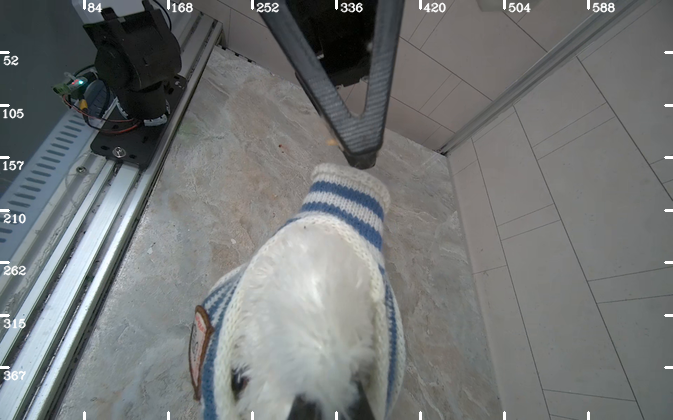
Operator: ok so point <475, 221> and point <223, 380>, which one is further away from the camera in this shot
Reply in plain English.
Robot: Farther: point <475, 221>
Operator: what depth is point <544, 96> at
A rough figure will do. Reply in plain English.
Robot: It's about 580 mm away.
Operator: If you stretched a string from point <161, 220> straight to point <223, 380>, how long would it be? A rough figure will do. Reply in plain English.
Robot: Estimated: 331 mm.
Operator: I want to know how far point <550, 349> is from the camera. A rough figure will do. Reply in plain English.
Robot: Its depth is about 463 mm.
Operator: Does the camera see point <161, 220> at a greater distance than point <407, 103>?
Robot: No
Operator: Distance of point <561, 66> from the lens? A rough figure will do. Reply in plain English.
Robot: The depth is 561 mm.
